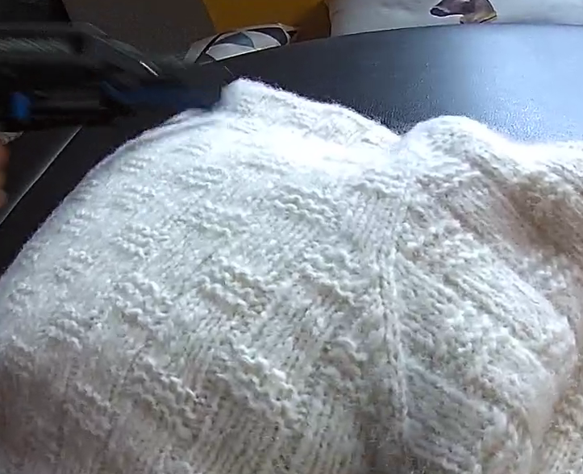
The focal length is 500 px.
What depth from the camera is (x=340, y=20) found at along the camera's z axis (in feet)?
2.760

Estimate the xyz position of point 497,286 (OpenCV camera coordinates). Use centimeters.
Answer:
(5.6, 1.0, 12.7)

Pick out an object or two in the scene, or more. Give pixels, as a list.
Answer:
- cream knitted sweater (269, 352)

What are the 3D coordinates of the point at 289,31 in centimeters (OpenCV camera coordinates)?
(0.8, -47.3, 105.8)

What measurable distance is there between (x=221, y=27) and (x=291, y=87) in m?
0.745

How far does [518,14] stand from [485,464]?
0.791m

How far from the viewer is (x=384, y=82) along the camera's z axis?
1.357ft

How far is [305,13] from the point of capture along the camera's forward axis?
40.29 inches

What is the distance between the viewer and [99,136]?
568 millimetres

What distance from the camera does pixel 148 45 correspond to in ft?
3.828

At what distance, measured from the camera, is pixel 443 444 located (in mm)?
105

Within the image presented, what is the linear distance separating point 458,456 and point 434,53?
41.3 cm

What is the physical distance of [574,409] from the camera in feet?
0.403

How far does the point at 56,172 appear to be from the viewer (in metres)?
0.542
